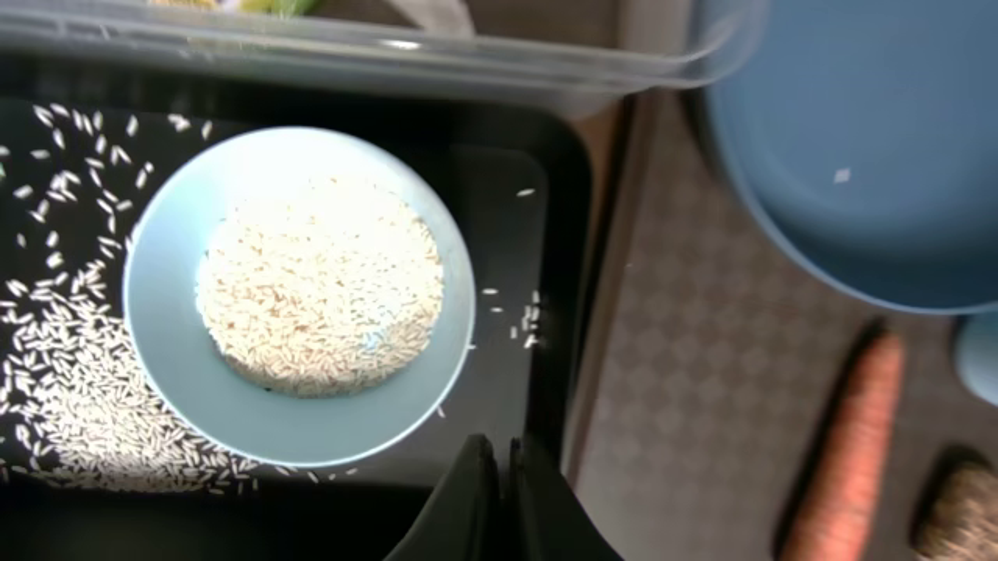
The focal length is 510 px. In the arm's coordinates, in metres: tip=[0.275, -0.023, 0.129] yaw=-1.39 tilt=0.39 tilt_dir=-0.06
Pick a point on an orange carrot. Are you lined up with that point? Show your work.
Orange carrot: at (833, 521)
Where the gripper would land: (475, 353)
Gap right in the image ≈ 0.170 m
Gap up in the image ≈ -0.089 m
Image right, in the arm's axes = (cos(yaw), sin(yaw)) = (cos(-1.39), sin(-1.39)) = (0.180, -0.984)
Image up, in the arm's axes = (-sin(yaw), cos(yaw)) = (0.984, 0.180)
Move = gap right × image right + gap up × image up = 0.170 × (0.180, -0.984) + (-0.089) × (0.984, 0.180) = (-0.057, -0.183) m
Target = tip + move = (0.275, -0.023) + (-0.057, -0.183) = (0.218, -0.206) m
Distance to move = √((-0.057)² + (-0.183)²) = 0.192 m
Lined up (within 0.02 m)? 0.192 ≥ 0.02, so no
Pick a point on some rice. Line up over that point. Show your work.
Rice: at (320, 278)
Where the gripper would land: (475, 353)
Gap right in the image ≈ -0.064 m
Gap up in the image ≈ 0.025 m
Image right, in the arm's axes = (cos(yaw), sin(yaw)) = (cos(-1.39), sin(-1.39)) = (0.180, -0.984)
Image up, in the arm's axes = (-sin(yaw), cos(yaw)) = (0.984, 0.180)
Move = gap right × image right + gap up × image up = -0.064 × (0.180, -0.984) + 0.025 × (0.984, 0.180) = (0.013, 0.067) m
Target = tip + move = (0.275, -0.023) + (0.013, 0.067) = (0.288, 0.044) m
Distance to move = √(0.013² + 0.067²) = 0.068 m
Lined up to begin with (within 0.02 m)? 0.068 ≥ 0.02, so no
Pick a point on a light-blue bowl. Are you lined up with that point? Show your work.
Light-blue bowl: at (283, 429)
Where the gripper would land: (475, 353)
Gap right in the image ≈ -0.075 m
Gap up in the image ≈ -0.033 m
Image right, in the arm's axes = (cos(yaw), sin(yaw)) = (cos(-1.39), sin(-1.39)) = (0.180, -0.984)
Image up, in the arm's axes = (-sin(yaw), cos(yaw)) = (0.984, 0.180)
Move = gap right × image right + gap up × image up = -0.075 × (0.180, -0.984) + (-0.033) × (0.984, 0.180) = (-0.046, 0.068) m
Target = tip + move = (0.275, -0.023) + (-0.046, 0.068) = (0.229, 0.045) m
Distance to move = √((-0.046)² + 0.068²) = 0.082 m
Lined up (within 0.02 m)? 0.082 ≥ 0.02, so no
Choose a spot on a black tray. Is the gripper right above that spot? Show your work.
Black tray: at (487, 150)
Where the gripper would land: (475, 353)
Gap right in the image ≈ 0.007 m
Gap up in the image ≈ 0.081 m
Image right, in the arm's axes = (cos(yaw), sin(yaw)) = (cos(-1.39), sin(-1.39)) = (0.180, -0.984)
Image up, in the arm's axes = (-sin(yaw), cos(yaw)) = (0.984, 0.180)
Move = gap right × image right + gap up × image up = 0.007 × (0.180, -0.984) + 0.081 × (0.984, 0.180) = (0.081, 0.008) m
Target = tip + move = (0.275, -0.023) + (0.081, 0.008) = (0.356, -0.015) m
Distance to move = √(0.081² + 0.008²) = 0.081 m
Lined up (within 0.02 m)? 0.081 ≥ 0.02, so no
